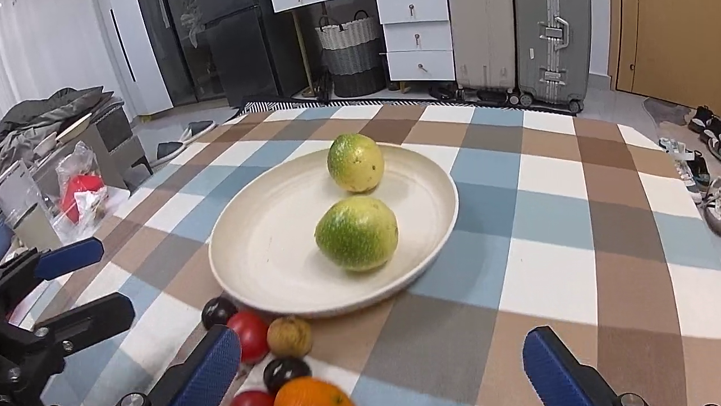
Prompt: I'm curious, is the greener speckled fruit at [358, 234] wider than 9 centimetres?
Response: No

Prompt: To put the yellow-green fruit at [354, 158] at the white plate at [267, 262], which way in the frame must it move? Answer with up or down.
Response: down

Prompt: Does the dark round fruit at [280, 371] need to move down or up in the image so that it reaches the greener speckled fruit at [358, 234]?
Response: up

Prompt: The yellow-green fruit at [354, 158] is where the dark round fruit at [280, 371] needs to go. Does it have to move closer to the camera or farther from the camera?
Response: farther

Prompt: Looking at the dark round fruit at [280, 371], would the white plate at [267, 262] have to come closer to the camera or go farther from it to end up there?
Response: closer

